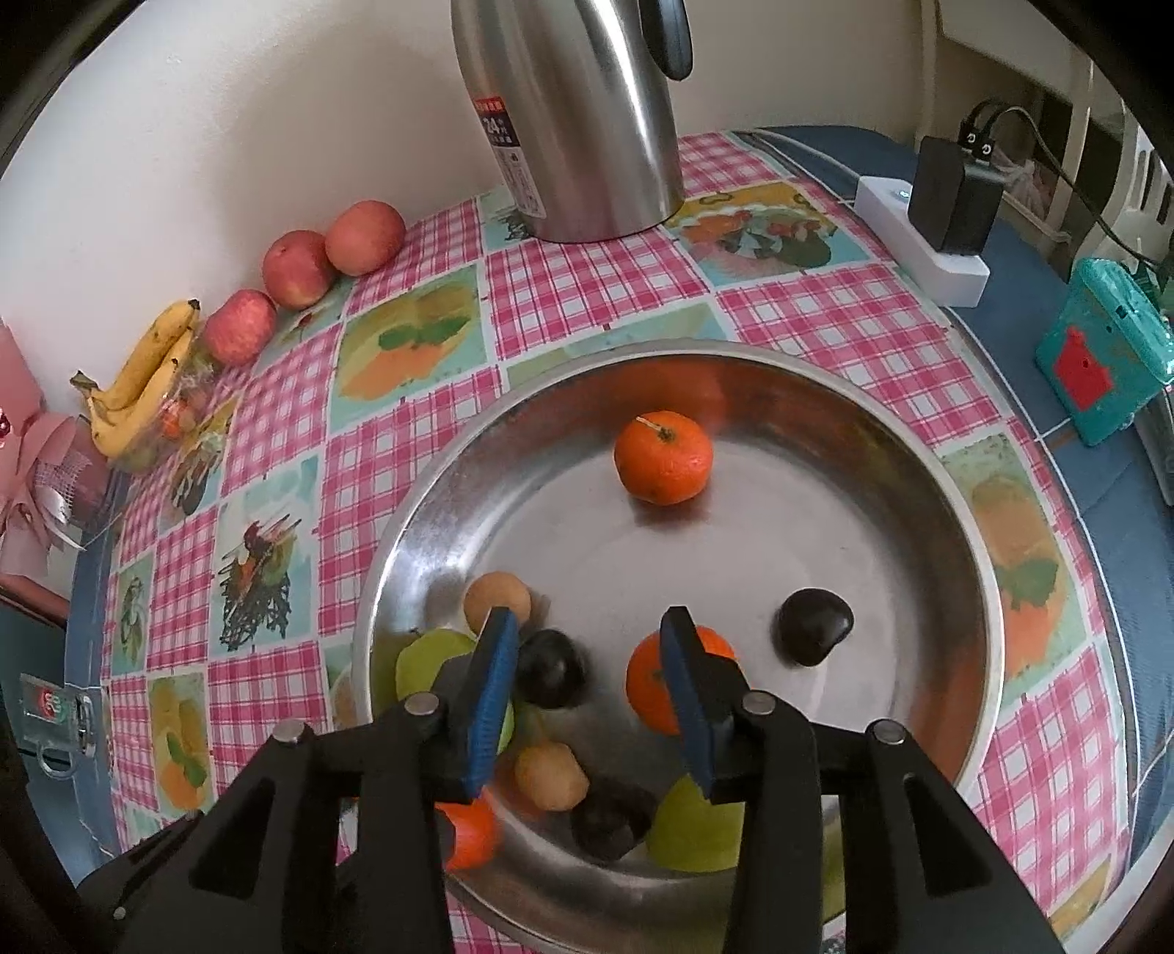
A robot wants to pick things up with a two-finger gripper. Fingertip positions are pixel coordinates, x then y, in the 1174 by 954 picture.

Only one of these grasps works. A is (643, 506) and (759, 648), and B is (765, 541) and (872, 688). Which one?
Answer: B

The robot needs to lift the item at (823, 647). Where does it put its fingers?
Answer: [[776, 571], [836, 683]]

